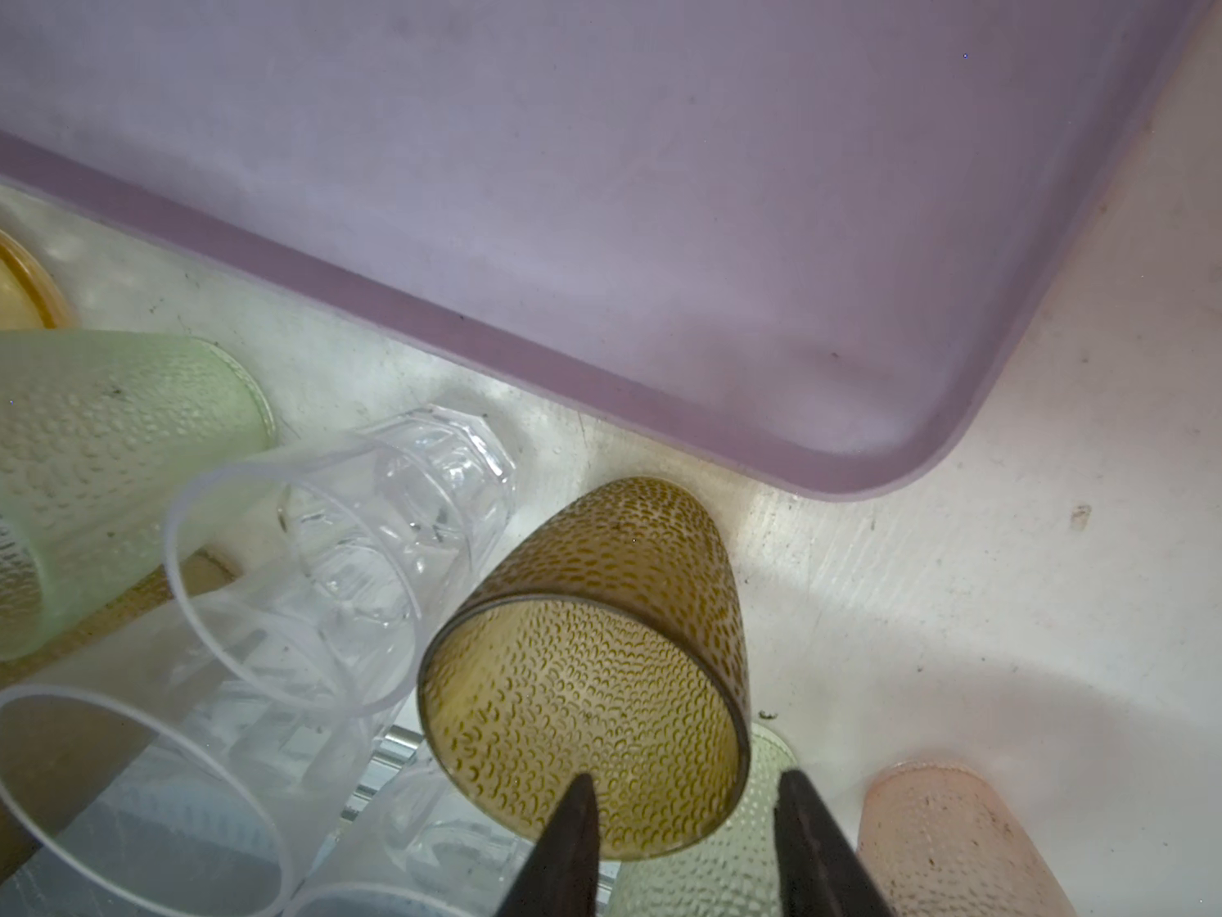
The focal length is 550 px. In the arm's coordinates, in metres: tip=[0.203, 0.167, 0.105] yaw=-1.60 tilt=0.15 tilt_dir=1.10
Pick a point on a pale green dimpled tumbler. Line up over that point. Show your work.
Pale green dimpled tumbler: at (74, 424)
Going straight down, the gripper lands at: (731, 533)
Error right in the picture ≈ -0.155 m
Error up in the picture ≈ 0.045 m
Picture right, in the arm's axes = (cos(yaw), sin(yaw)) = (cos(-1.60), sin(-1.60)) = (-0.029, -1.000)
Picture up, in the arm's axes = (-sin(yaw), cos(yaw)) = (1.000, -0.029)
Move = error right × picture right + error up × picture up = -0.155 × (-0.029, -1.000) + 0.045 × (1.000, -0.029) = (0.049, 0.154) m
Target = tip + move = (0.203, 0.167) + (0.049, 0.154) = (0.252, 0.321) m
Distance to move = √(0.049² + 0.154²) = 0.162 m
Lined up to begin with (within 0.02 m)? 0.162 ≥ 0.02, so no
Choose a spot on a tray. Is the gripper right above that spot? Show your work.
Tray: at (729, 219)
Going straight down, the gripper lands at: (731, 533)
Error right in the picture ≈ -0.004 m
Error up in the picture ≈ 0.089 m
Picture right, in the arm's axes = (cos(yaw), sin(yaw)) = (cos(-1.60), sin(-1.60)) = (-0.029, -1.000)
Picture up, in the arm's axes = (-sin(yaw), cos(yaw)) = (1.000, -0.029)
Move = error right × picture right + error up × picture up = -0.004 × (-0.029, -1.000) + 0.089 × (1.000, -0.029) = (0.089, 0.001) m
Target = tip + move = (0.203, 0.167) + (0.089, 0.001) = (0.292, 0.168) m
Distance to move = √(0.089² + 0.001²) = 0.089 m
Lined up (within 0.02 m)? 0.089 ≥ 0.02, so no
